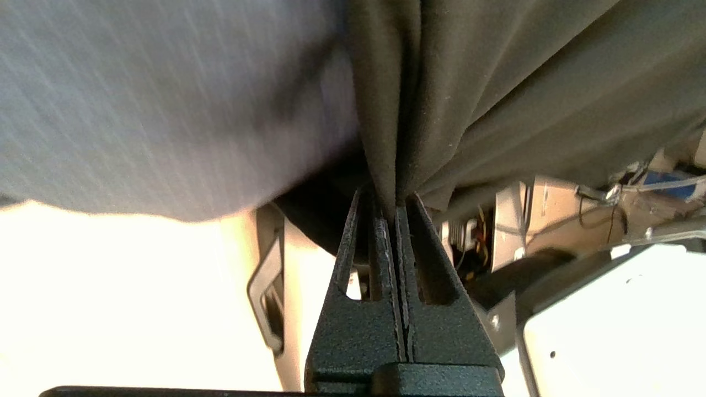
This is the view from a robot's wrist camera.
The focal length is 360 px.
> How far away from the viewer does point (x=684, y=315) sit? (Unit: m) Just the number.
0.255
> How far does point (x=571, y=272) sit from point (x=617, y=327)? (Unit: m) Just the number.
0.066
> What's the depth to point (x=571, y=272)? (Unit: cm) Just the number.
32.3
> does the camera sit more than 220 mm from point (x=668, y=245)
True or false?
true
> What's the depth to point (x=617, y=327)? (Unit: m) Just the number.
0.264
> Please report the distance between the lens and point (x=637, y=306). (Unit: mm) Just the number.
270
